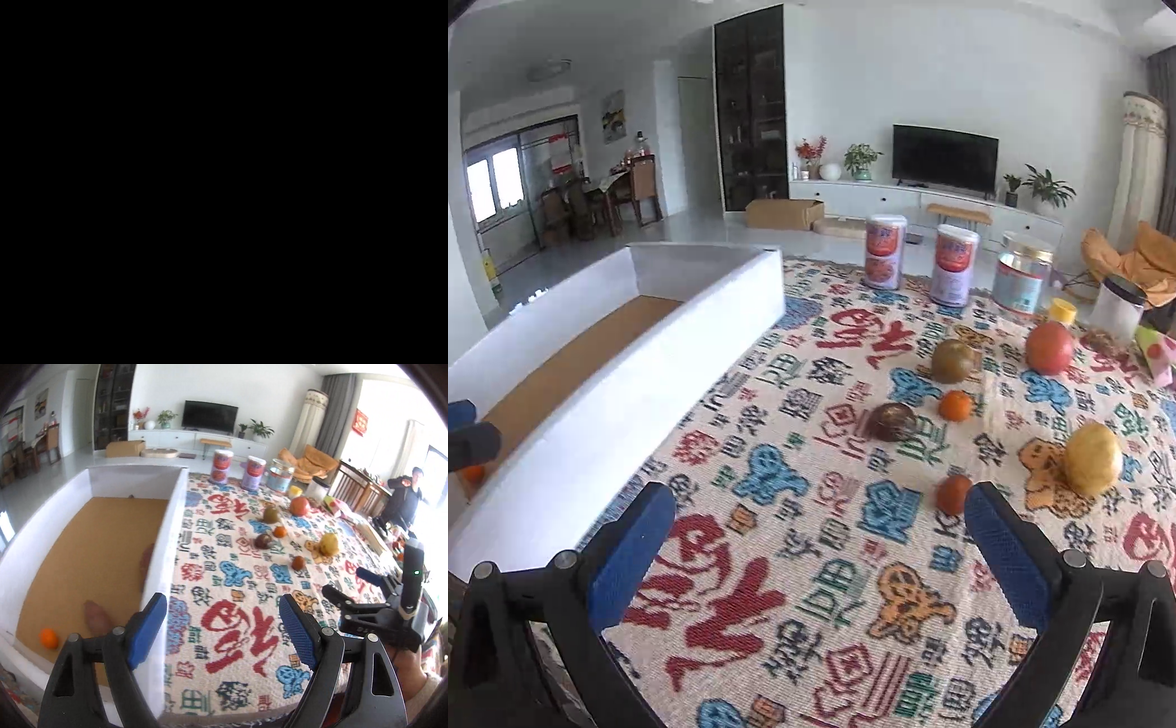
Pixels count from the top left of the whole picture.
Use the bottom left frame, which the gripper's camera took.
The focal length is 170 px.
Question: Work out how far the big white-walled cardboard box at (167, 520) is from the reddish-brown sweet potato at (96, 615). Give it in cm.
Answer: roughly 16.9 cm

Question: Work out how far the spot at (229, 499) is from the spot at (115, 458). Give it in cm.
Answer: roughly 262.7 cm

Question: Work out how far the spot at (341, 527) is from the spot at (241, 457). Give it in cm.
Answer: roughly 247.9 cm

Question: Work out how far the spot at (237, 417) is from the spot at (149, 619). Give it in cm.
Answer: roughly 305.0 cm

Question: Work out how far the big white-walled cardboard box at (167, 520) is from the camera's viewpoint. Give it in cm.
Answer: It's about 23.1 cm away.

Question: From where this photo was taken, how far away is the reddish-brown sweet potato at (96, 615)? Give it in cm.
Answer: That's 17.5 cm.

